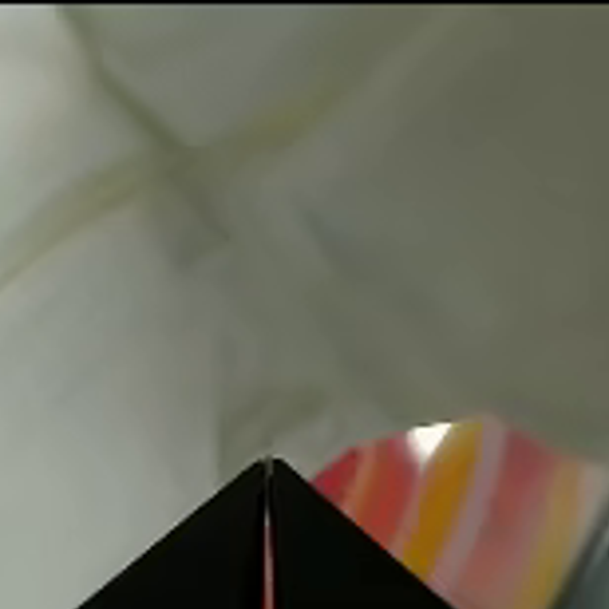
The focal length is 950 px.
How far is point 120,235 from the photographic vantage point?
27.8cm

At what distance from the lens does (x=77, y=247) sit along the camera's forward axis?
26.7 centimetres

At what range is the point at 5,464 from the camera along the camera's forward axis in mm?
250

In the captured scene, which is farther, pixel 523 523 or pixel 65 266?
pixel 523 523

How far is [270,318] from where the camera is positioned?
0.328m

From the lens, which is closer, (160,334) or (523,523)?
(160,334)

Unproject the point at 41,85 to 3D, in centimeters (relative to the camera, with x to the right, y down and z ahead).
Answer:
(-7.2, -6.0, 26.0)

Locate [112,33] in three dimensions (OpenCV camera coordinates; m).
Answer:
(-0.055, -0.078, 0.276)

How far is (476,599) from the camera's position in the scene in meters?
0.482

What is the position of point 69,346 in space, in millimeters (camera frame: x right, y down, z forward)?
(-66, 12, 265)

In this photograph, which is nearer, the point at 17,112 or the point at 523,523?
the point at 17,112

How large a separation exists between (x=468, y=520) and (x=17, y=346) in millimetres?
289

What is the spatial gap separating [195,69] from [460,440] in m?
0.242

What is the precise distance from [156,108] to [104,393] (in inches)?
3.45

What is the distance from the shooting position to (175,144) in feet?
0.970

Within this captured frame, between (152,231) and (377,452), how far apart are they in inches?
6.72

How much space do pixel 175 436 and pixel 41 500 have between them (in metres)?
0.051

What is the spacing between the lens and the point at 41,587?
26.0cm

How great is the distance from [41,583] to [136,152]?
0.128m

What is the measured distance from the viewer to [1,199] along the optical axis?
0.250 m

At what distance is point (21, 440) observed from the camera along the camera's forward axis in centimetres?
25.3
